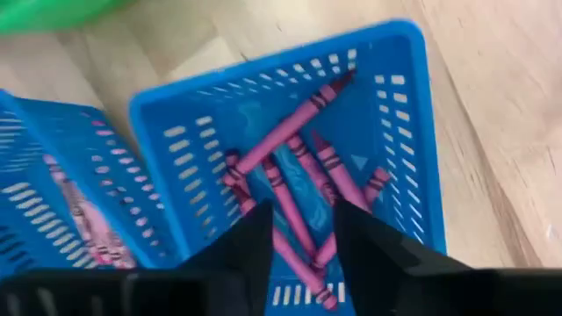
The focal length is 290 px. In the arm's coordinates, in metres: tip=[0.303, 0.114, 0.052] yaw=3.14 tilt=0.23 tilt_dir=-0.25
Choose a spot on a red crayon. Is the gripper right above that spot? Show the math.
Red crayon: at (295, 143)
Going straight down, the gripper lands at: (318, 165)
Gap right in the picture ≈ -0.013 m
Gap up in the picture ≈ 0.012 m
Picture right, in the arm's axes = (cos(yaw), sin(yaw)) = (cos(3.14), sin(3.14)) = (-1.000, 0.002)
Picture up, in the arm's axes = (-sin(yaw), cos(yaw)) = (-0.002, -1.000)
Move = gap right * picture right + gap up * picture up = -0.013 * (-1.000, 0.002) + 0.012 * (-0.002, -1.000) = (0.013, -0.012) m
Goal = tip + move = (0.303, 0.114) + (0.013, -0.012) = (0.316, 0.102) m
Distance to move = sqrt(0.013^2 + (-0.012)^2) = 0.018 m
Lined up (within 0.02 m)? 0.018 < 0.02, so yes
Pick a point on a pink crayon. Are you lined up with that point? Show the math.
Pink crayon: at (381, 176)
Going straight down, the gripper lands at: (318, 165)
Gap right in the picture ≈ 0.034 m
Gap up in the picture ≈ -0.006 m
Picture right, in the arm's axes = (cos(yaw), sin(yaw)) = (cos(3.14), sin(3.14)) = (-1.000, 0.002)
Picture up, in the arm's axes = (-sin(yaw), cos(yaw)) = (-0.002, -1.000)
Move = gap right * picture right + gap up * picture up = 0.034 * (-1.000, 0.002) + (-0.006) * (-0.002, -1.000) = (-0.034, 0.006) m
Goal = tip + move = (0.303, 0.114) + (-0.034, 0.006) = (0.269, 0.120) m
Distance to move = sqrt((-0.034)^2 + 0.006^2) = 0.035 m
Lined up (within 0.02 m)? 0.035 >= 0.02, so no
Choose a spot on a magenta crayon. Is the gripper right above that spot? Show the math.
Magenta crayon: at (313, 105)
Going straight down, the gripper lands at: (318, 165)
Gap right in the picture ≈ -0.004 m
Gap up in the picture ≈ 0.033 m
Picture right, in the arm's axes = (cos(yaw), sin(yaw)) = (cos(3.14), sin(3.14)) = (-1.000, 0.002)
Picture up, in the arm's axes = (-sin(yaw), cos(yaw)) = (-0.002, -1.000)
Move = gap right * picture right + gap up * picture up = -0.004 * (-1.000, 0.002) + 0.033 * (-0.002, -1.000) = (0.004, -0.033) m
Goal = tip + move = (0.303, 0.114) + (0.004, -0.033) = (0.307, 0.081) m
Distance to move = sqrt(0.004^2 + (-0.033)^2) = 0.033 m
Lined up (within 0.02 m)? 0.033 >= 0.02, so no
